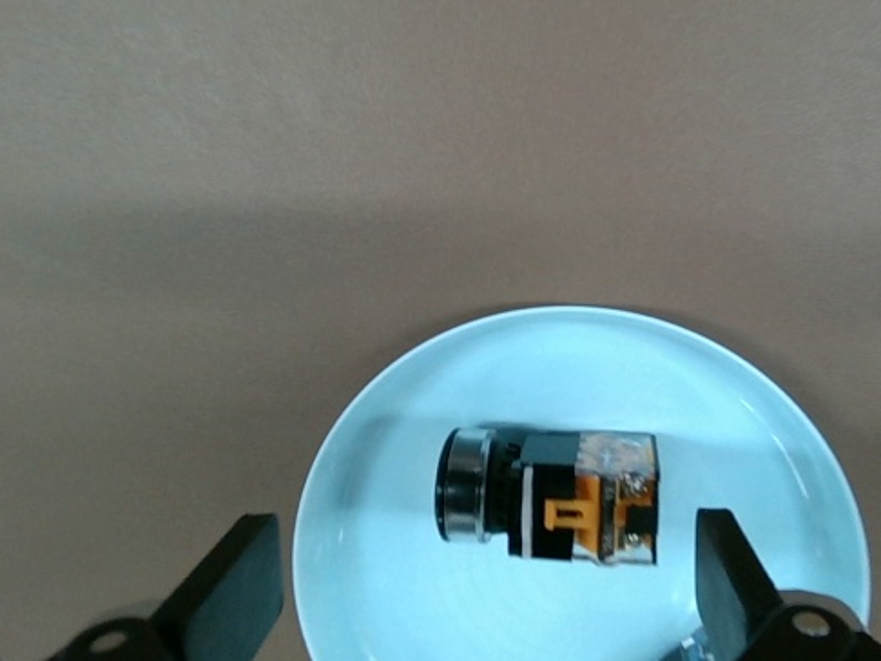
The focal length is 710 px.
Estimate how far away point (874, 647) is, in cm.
10.4
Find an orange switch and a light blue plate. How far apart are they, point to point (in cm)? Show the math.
Orange switch: pixel (550, 491), depth ≈ 20.4 cm
Light blue plate: pixel (359, 515), depth ≈ 24.4 cm
Offset across the image ≈ 6.9 cm
Depth offset = 24.4 - 20.4 = 4.0 cm
Total distance = √(offset across the image² + depth offset²) = √(6.9² + 4.0²) = 8.0 cm
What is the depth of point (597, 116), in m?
0.23
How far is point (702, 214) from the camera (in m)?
0.23
